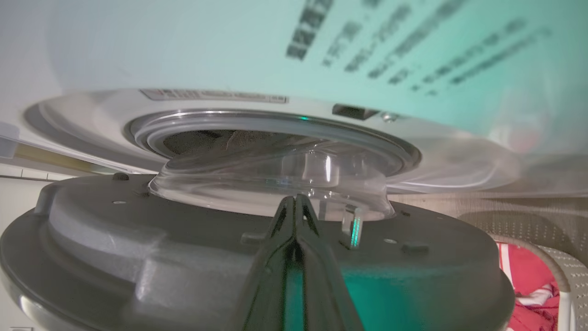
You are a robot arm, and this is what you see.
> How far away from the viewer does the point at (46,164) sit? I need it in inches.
14 inches.
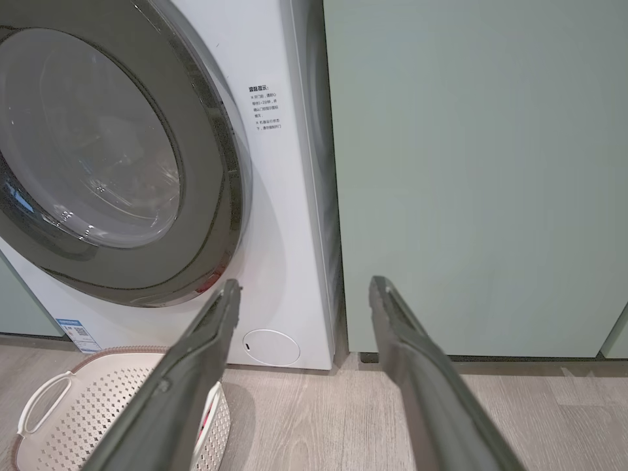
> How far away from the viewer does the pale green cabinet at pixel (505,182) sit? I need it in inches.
15 inches.
